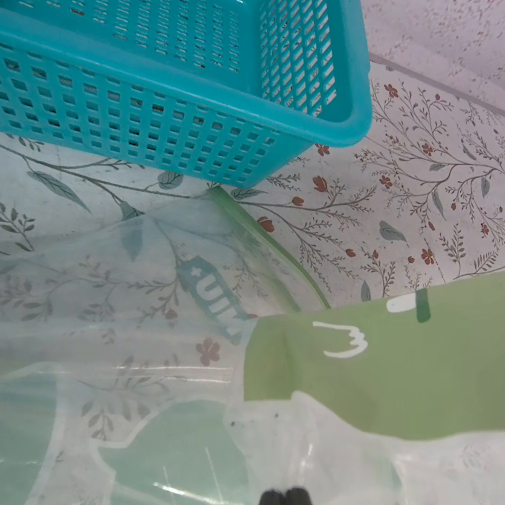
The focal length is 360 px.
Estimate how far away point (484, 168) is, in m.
0.423
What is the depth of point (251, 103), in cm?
17.9
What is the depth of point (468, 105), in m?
0.451
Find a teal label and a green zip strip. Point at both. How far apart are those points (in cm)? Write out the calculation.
Teal label: pixel (201, 277), depth ~ 24.6 cm
Green zip strip: pixel (219, 194), depth ~ 27.0 cm
Gap in the image plane ~ 6.0 cm
Depth gap = 27.0 - 24.6 = 2.4 cm
Distance = sqrt(gap in the image plane**2 + depth gap**2) = sqrt(6.0**2 + 2.4**2) = 6.5 cm
